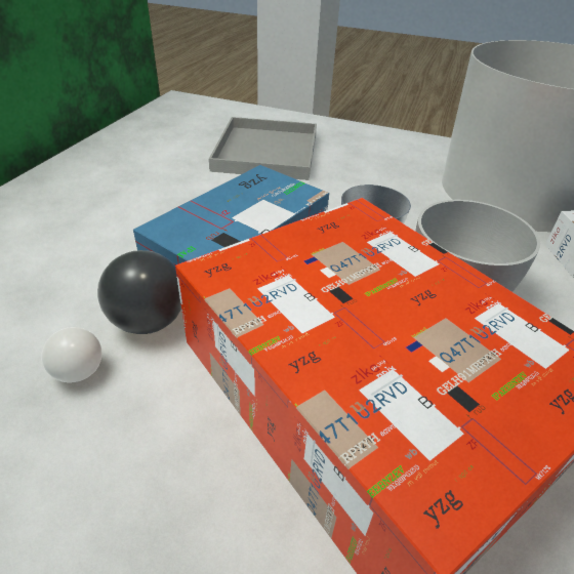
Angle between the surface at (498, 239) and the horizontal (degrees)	82 degrees
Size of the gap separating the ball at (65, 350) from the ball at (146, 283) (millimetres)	16 mm
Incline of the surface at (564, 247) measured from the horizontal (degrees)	90 degrees
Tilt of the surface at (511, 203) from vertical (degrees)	3 degrees
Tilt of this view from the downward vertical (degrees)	50 degrees
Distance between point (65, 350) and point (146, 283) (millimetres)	70 mm
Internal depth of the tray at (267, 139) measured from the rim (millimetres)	15 mm
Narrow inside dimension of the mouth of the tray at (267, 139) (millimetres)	124 mm
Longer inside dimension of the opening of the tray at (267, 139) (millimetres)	141 mm
